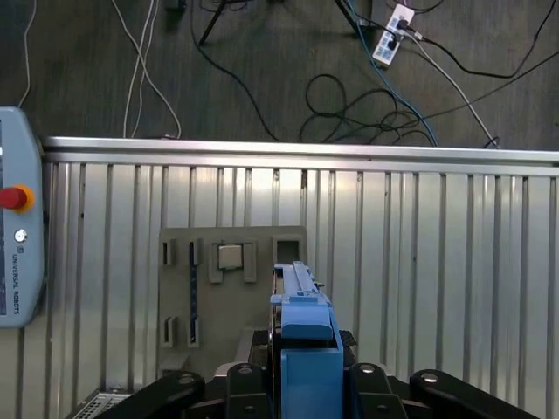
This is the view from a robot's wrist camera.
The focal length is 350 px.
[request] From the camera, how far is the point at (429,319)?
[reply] about 493 millimetres
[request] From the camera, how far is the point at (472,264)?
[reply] about 495 millimetres
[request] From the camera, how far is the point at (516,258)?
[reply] about 495 millimetres
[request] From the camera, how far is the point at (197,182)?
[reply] about 497 millimetres
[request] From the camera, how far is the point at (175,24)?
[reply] about 1348 millimetres
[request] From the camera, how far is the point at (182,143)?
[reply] about 496 millimetres
